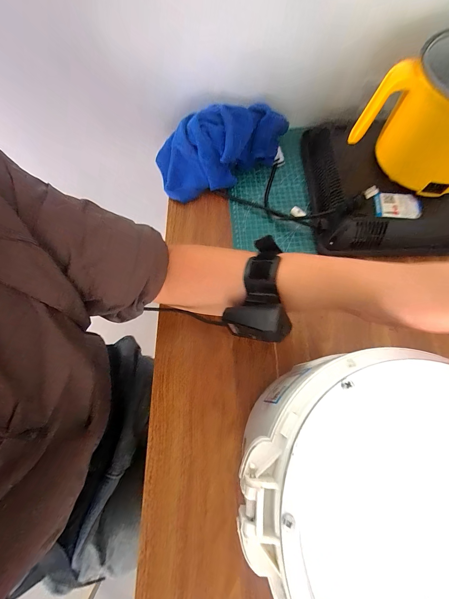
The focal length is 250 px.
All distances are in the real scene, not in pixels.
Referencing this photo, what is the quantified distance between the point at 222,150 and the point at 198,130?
0.048 m

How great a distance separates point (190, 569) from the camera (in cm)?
27.9

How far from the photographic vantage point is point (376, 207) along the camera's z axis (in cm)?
36.5

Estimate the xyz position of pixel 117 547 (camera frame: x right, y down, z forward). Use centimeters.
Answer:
(-14.9, 34.3, 34.5)

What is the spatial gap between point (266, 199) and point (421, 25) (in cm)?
32.1

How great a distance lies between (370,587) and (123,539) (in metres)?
0.349

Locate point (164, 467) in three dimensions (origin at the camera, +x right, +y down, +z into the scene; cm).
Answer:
(-7.5, 21.1, 31.2)

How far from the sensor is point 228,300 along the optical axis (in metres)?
0.284

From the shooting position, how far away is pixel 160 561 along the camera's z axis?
28.2 cm

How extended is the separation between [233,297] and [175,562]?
0.306m

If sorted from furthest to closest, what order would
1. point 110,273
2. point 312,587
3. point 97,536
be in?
1. point 97,536
2. point 110,273
3. point 312,587

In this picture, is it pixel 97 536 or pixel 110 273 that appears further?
pixel 97 536

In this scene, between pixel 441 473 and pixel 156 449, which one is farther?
pixel 156 449

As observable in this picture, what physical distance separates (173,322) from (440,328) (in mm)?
301

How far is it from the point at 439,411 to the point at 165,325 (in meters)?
0.313

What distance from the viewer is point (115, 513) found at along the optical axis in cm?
35.7

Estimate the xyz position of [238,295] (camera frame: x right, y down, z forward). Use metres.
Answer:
(0.015, -0.004, 0.276)

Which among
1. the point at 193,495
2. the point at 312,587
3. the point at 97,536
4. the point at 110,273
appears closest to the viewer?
the point at 312,587

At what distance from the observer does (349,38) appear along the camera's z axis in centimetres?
42.0

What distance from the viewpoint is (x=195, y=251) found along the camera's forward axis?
12.38 inches

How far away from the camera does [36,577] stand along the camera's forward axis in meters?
0.351

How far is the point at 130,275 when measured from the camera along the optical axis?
0.900 ft

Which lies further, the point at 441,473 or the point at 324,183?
the point at 324,183
